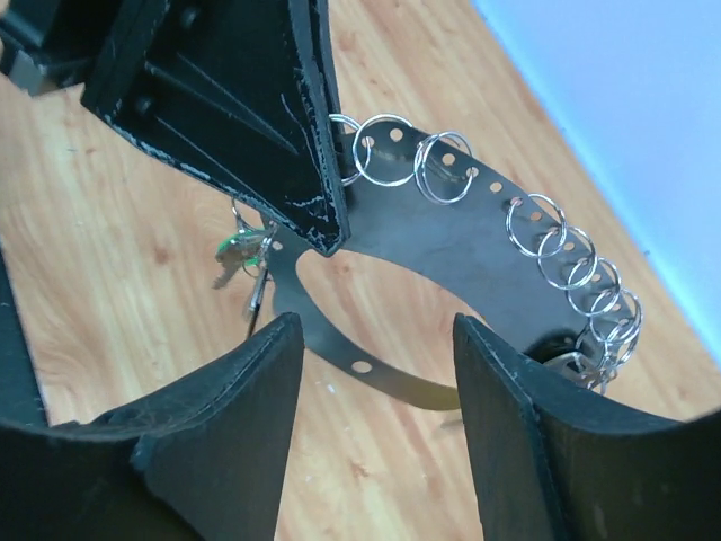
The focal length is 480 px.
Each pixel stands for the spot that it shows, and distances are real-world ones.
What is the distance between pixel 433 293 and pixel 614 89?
412 millimetres

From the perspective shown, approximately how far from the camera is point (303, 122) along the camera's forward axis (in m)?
0.142

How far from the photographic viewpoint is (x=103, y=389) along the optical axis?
391mm

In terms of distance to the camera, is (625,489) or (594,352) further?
(594,352)

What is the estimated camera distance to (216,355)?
429 millimetres

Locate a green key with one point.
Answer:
[243, 249]

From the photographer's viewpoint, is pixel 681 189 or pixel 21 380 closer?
pixel 21 380

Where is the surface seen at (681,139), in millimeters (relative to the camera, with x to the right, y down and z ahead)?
(414, -170, 600)

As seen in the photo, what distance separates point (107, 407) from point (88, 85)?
0.324 metres

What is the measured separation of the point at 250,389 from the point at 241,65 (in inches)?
3.58

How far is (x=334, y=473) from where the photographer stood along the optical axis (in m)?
0.415

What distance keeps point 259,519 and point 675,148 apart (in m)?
0.700

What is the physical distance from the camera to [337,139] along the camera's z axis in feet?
0.506

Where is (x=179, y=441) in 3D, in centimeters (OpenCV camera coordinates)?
(-2.3, 2.2, 6.2)

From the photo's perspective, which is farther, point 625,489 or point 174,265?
point 174,265

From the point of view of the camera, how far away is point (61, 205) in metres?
0.445

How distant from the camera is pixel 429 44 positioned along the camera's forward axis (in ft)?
2.327

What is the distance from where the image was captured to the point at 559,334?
188 mm
